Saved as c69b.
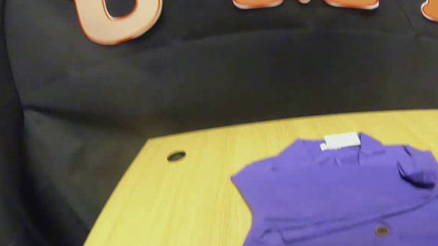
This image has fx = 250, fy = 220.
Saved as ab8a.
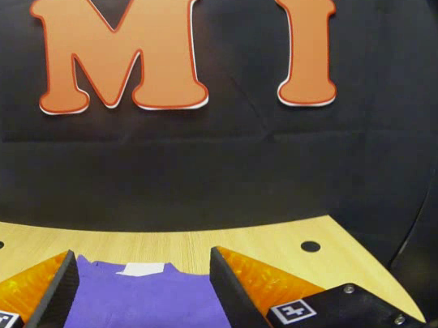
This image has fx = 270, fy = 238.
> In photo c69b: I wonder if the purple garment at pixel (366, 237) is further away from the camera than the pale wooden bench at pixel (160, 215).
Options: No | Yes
No
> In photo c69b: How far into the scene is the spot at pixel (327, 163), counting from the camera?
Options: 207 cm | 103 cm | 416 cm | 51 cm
51 cm
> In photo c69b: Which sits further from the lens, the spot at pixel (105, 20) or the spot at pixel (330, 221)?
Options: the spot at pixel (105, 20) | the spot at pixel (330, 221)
the spot at pixel (105, 20)
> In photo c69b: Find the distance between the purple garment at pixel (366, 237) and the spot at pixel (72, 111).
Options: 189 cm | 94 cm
94 cm
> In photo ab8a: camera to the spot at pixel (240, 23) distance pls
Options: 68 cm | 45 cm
45 cm
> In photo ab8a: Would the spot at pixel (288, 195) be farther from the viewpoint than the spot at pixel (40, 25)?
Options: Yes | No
Yes
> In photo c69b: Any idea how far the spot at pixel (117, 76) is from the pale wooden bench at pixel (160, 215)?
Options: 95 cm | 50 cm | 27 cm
50 cm
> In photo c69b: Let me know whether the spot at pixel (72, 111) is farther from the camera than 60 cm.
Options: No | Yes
Yes
